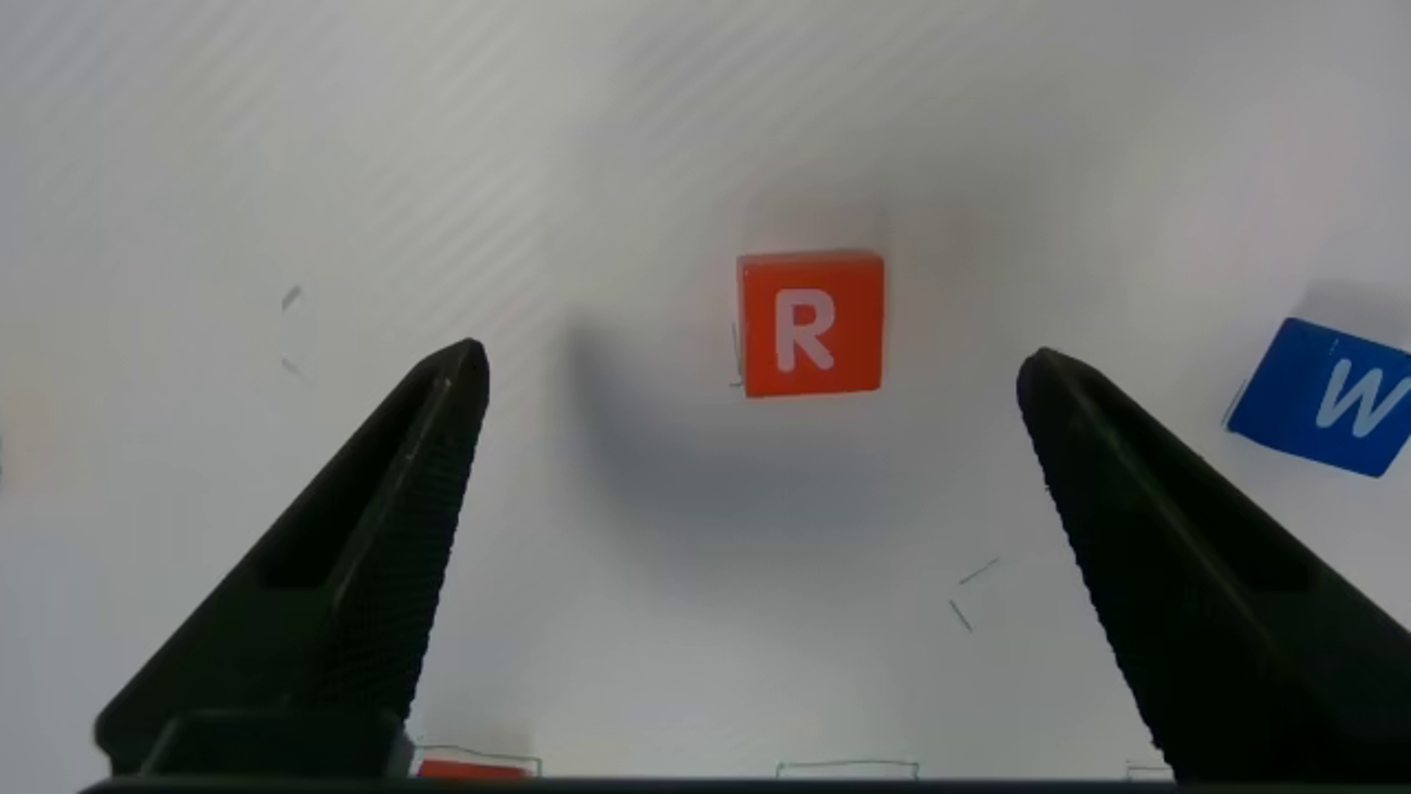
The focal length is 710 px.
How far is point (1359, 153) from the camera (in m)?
0.15
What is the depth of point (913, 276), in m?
0.16
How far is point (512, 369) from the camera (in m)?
0.17
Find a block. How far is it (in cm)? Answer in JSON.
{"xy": [810, 294], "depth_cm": 14.8}
